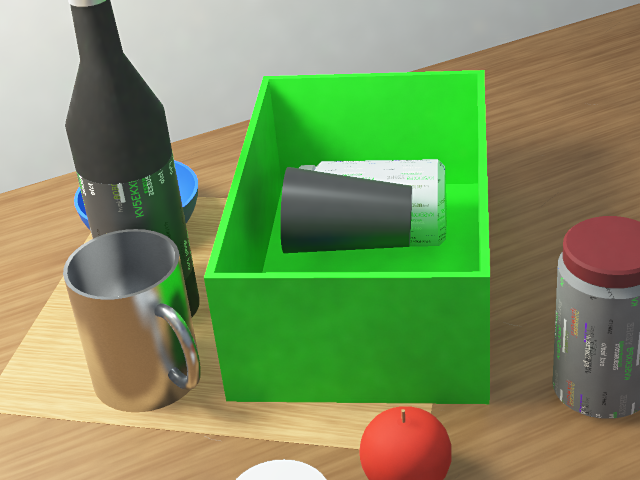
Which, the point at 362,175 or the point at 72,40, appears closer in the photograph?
the point at 362,175

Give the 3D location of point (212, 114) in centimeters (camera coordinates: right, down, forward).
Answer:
(-13.3, -15.6, 143.5)

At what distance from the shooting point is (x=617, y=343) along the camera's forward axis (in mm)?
790

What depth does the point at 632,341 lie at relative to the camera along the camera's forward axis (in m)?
0.790

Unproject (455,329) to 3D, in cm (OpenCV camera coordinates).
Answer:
(9.6, 6.4, 82.2)

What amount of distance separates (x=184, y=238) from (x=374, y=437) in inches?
10.16

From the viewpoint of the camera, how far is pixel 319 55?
57.33 inches

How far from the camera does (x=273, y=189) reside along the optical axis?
1071 millimetres

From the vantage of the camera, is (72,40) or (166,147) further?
(72,40)

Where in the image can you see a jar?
[599, 318]

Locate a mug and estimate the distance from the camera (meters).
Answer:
(133, 323), 0.835 meters

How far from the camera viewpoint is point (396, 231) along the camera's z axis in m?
0.923

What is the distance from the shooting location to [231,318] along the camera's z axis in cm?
83.7

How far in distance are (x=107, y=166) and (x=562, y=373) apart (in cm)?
36.7

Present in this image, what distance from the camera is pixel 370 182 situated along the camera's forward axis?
3.065 ft

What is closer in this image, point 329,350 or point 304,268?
point 329,350

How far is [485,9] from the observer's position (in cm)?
152.8

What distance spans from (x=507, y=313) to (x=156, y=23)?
1.998 feet

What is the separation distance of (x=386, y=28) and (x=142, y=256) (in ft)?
2.232
